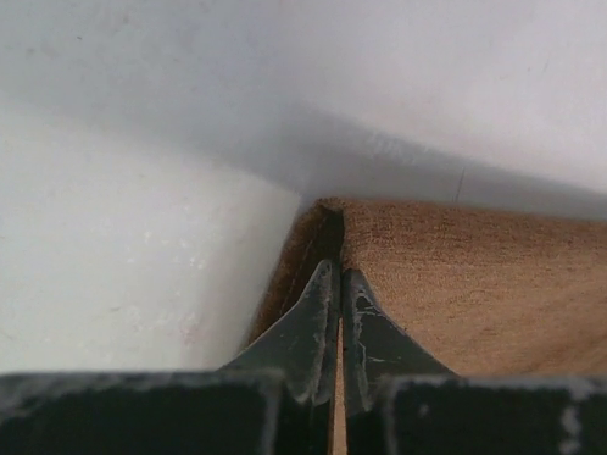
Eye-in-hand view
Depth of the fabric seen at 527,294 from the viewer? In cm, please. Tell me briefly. The depth is 25.1 centimetres.
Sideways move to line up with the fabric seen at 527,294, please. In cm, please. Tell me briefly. Just about 8.7 centimetres right.
